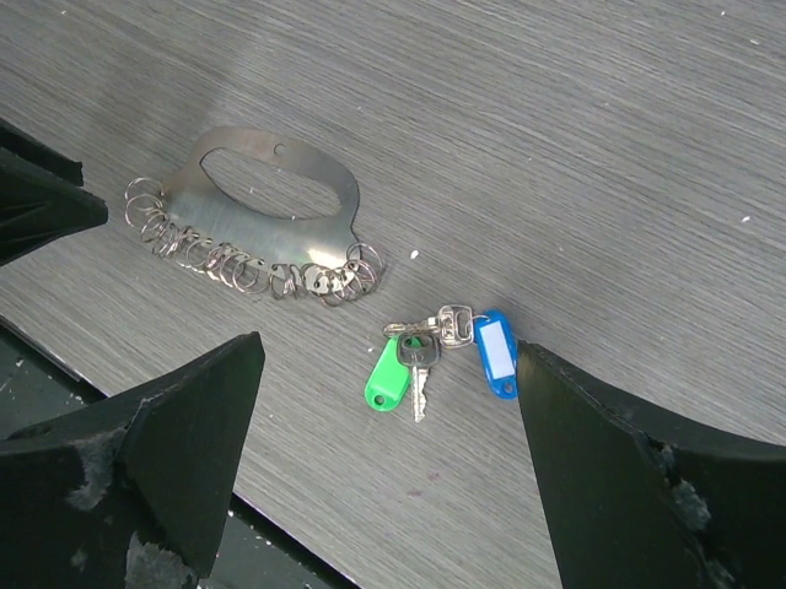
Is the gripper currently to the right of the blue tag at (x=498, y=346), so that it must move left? no
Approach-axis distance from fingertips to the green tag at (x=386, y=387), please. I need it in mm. about 55 millimetres
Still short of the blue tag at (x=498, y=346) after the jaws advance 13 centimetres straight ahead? no
